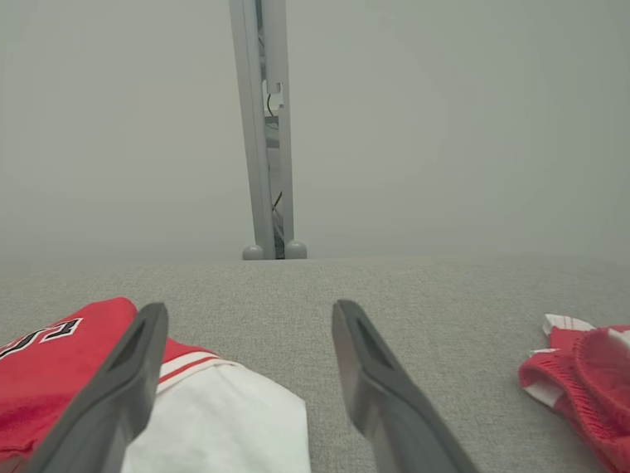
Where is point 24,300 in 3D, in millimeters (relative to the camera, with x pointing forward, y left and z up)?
(353, 282, -61)

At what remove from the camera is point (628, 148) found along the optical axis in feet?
2.238

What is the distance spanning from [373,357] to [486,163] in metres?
0.659

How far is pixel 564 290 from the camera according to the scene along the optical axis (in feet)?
1.243

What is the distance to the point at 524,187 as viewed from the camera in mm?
704

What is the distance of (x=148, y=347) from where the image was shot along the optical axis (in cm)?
8.3

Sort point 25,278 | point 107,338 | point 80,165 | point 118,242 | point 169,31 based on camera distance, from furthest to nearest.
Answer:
point 118,242, point 80,165, point 169,31, point 25,278, point 107,338

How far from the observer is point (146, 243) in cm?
71.4

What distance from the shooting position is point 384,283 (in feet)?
1.255

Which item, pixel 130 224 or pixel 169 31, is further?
pixel 130 224

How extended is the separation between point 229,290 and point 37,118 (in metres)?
0.499

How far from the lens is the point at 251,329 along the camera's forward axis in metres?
0.311

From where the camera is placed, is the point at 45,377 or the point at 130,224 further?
the point at 130,224

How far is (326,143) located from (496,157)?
0.844ft

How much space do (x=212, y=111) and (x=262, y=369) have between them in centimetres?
47.7

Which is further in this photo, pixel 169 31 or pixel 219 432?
pixel 169 31

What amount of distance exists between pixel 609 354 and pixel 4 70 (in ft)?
2.573

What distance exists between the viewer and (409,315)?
0.335m

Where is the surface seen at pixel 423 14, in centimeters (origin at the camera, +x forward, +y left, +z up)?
(59.8, -13.9, 29.2)

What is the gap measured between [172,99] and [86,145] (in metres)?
0.165

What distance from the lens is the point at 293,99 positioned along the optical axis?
2.091ft

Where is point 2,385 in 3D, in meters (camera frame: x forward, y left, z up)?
(0.179, 0.159, -0.076)

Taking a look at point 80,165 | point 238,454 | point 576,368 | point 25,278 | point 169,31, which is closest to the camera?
point 238,454
